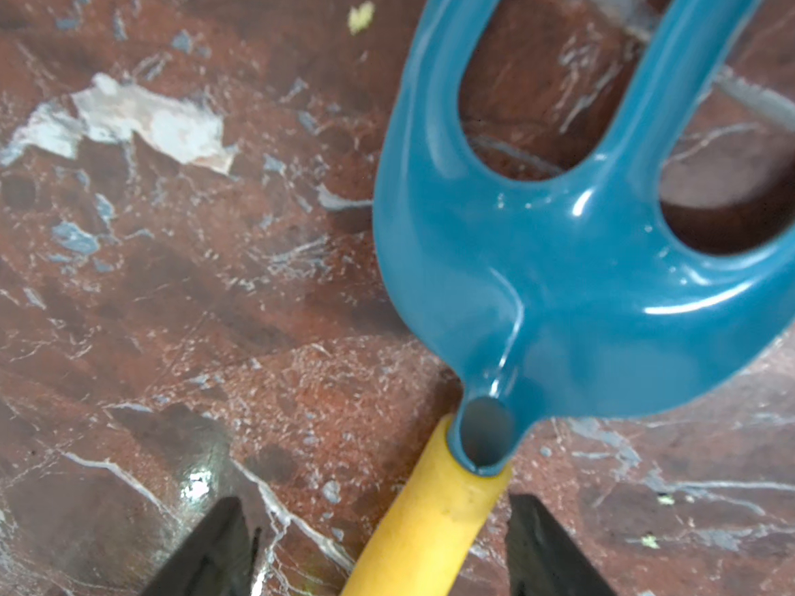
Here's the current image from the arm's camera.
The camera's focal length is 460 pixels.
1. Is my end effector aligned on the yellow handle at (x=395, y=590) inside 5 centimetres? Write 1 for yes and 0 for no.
1
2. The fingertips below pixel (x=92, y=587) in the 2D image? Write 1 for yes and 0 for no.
0
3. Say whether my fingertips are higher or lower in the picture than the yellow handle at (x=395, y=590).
higher
